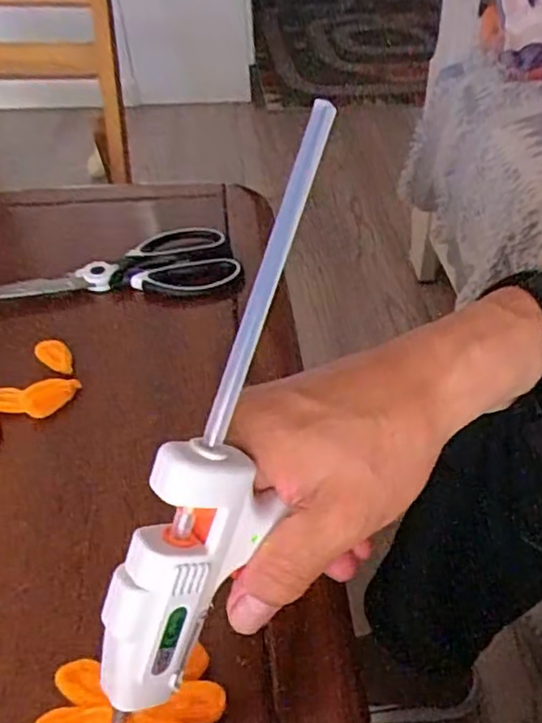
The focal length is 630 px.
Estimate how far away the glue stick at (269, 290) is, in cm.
22.3
